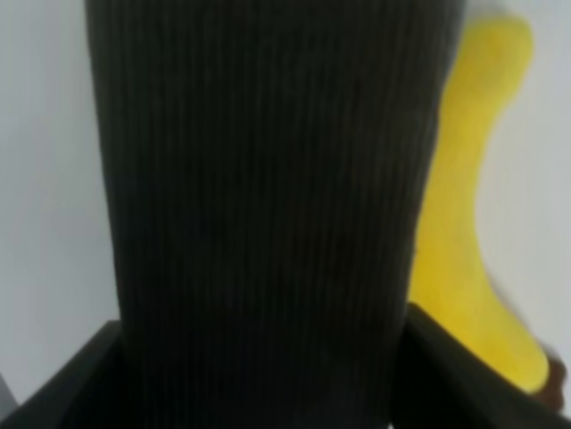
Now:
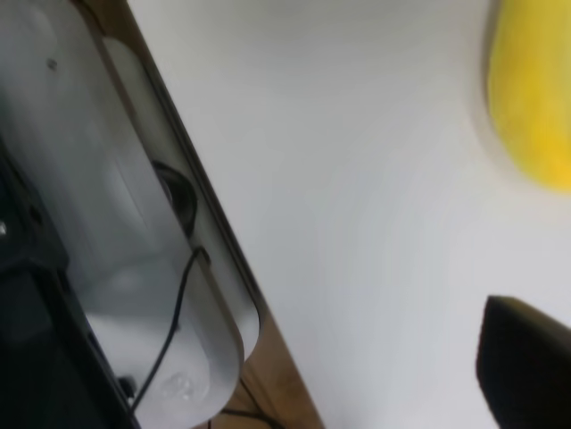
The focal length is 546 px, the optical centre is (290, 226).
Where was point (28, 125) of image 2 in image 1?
out of view
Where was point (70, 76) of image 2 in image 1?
out of view
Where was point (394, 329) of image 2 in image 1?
out of view
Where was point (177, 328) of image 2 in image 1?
out of view
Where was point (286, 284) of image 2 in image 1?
out of view
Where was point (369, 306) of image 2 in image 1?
out of view
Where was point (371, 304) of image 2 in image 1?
out of view
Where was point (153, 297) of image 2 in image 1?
out of view
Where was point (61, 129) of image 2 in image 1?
out of view
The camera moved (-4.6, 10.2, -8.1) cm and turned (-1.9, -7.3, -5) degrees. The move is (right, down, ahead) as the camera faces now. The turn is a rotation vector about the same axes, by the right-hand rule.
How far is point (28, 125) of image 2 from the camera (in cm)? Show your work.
In image 1: out of view, so can't triangulate
Estimated depth ≈ 52.1 cm
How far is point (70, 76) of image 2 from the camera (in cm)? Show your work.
In image 1: out of view, so can't triangulate
Estimated depth ≈ 51.6 cm
